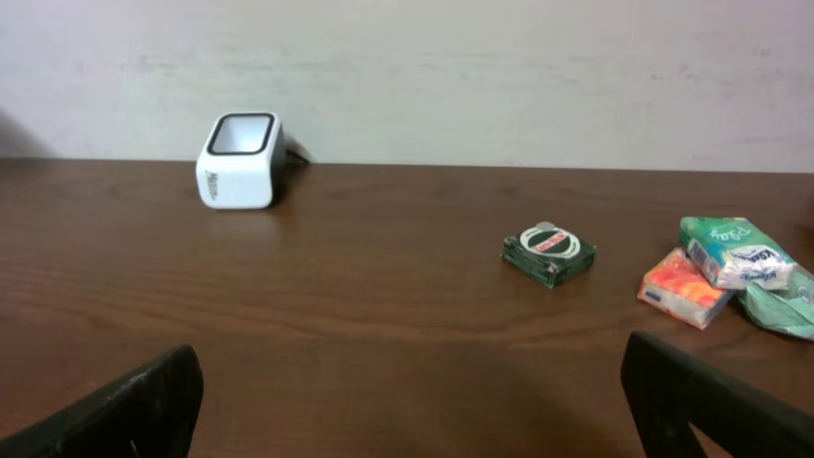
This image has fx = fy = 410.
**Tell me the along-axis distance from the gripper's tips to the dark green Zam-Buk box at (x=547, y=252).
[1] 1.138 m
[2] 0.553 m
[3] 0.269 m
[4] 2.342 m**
3

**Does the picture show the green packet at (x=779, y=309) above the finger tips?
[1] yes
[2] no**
1

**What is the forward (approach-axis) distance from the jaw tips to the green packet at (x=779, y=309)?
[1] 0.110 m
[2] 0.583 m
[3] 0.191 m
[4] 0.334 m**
3

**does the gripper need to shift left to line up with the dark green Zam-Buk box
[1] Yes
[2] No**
2

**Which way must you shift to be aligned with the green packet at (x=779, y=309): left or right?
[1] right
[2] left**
1

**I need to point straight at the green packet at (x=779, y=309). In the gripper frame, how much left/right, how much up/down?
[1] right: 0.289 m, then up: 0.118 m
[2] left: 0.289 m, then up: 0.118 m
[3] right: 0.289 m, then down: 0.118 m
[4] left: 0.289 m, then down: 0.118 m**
3

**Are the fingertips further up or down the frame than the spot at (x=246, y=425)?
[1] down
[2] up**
2

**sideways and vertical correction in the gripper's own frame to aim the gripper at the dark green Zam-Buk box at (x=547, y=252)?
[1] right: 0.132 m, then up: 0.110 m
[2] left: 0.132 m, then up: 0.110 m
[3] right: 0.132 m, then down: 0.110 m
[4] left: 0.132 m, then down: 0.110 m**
3

